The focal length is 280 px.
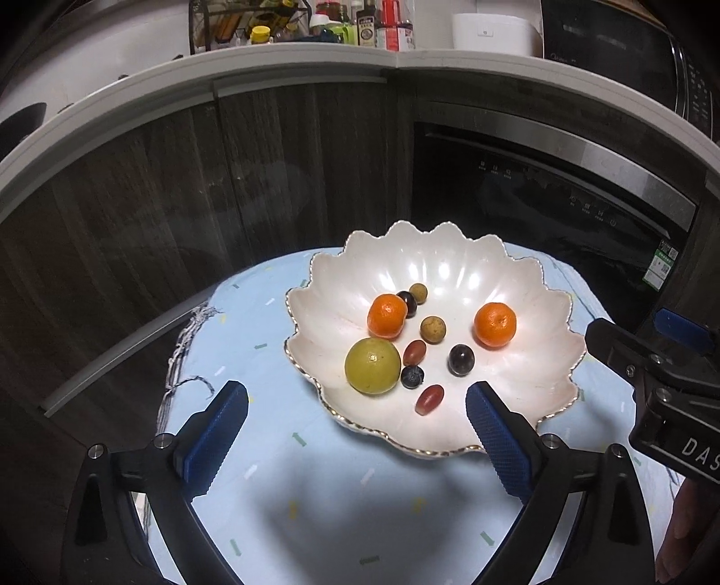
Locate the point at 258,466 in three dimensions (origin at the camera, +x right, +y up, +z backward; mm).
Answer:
(-82, -134, -193)

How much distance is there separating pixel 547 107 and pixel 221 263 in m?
0.627

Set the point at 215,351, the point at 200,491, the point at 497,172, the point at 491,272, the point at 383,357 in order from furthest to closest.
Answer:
the point at 497,172 → the point at 491,272 → the point at 215,351 → the point at 383,357 → the point at 200,491

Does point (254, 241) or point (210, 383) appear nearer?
point (210, 383)

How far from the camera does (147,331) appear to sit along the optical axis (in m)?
0.389

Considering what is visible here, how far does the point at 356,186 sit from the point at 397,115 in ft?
0.661

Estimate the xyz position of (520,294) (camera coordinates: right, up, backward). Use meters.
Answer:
(0.192, 0.014, -0.281)

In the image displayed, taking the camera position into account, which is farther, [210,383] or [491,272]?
[491,272]

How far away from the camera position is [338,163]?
0.495 m

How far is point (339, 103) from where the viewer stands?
16.30 inches

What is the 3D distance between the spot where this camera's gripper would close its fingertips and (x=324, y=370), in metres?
0.102

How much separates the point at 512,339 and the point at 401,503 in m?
0.204

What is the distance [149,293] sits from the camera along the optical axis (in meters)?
0.365

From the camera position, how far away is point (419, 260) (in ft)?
1.107

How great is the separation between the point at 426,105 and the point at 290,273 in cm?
44.6

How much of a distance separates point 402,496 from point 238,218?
452 mm

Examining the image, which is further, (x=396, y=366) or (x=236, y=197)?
(x=236, y=197)

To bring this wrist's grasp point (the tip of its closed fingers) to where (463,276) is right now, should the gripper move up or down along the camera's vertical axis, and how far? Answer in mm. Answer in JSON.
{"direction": "up", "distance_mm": 73}

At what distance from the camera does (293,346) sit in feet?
0.693

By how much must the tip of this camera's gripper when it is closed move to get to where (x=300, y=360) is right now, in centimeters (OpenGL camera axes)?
(-4.2, -0.6, -7.4)

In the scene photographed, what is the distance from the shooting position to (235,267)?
468mm

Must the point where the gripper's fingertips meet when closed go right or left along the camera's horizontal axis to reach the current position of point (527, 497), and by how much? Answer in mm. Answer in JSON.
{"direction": "right", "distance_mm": 49}

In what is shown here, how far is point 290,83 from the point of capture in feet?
1.093

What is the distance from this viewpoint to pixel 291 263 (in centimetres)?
40.4

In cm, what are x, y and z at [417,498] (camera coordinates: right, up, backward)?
(4.7, -14.9, -17.2)

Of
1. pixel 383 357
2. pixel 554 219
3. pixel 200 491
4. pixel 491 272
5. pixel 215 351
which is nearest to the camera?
pixel 200 491

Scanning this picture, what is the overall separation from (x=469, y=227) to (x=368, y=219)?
23.8 cm
